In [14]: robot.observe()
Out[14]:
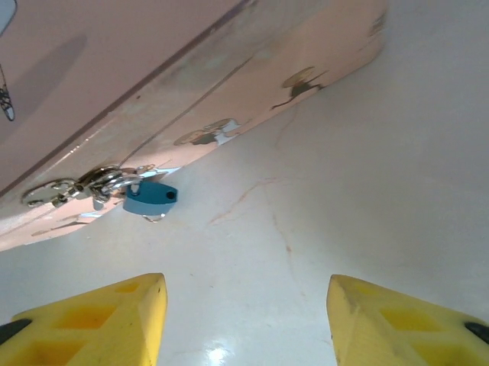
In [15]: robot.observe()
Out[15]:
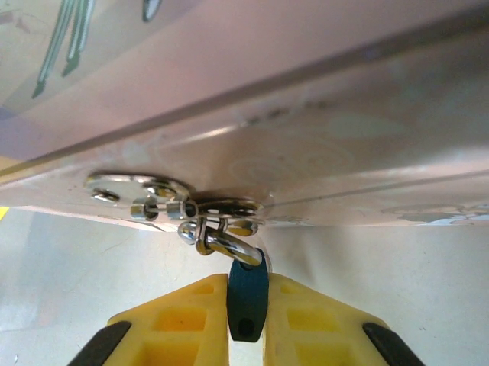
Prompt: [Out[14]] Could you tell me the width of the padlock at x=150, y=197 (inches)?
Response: 1.0 in.

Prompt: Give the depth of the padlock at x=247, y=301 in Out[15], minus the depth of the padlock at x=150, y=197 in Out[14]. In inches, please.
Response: -3.0 in.

